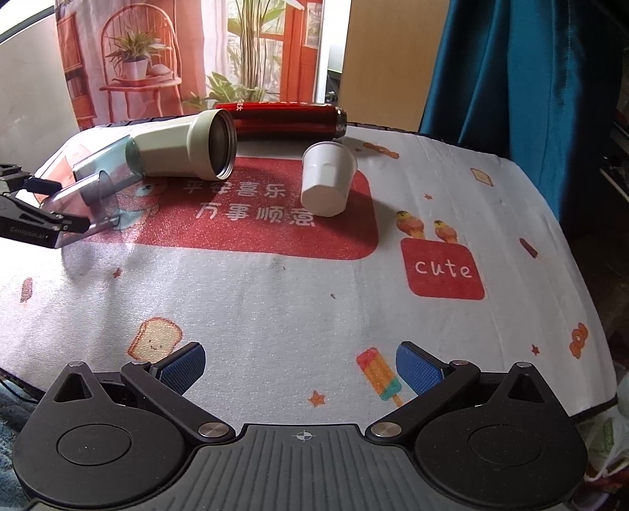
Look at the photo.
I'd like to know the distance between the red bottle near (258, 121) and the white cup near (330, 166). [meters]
The straight-line distance between the red bottle near (258, 121) and the white cup near (330, 166) is 0.171 metres.
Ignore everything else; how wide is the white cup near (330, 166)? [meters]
A gripper closing on the white cup near (330, 166) needs an opening of about 0.053 metres.
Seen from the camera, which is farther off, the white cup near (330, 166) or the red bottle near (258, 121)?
For the white cup near (330, 166) versus the red bottle near (258, 121), the deeper object is the red bottle.
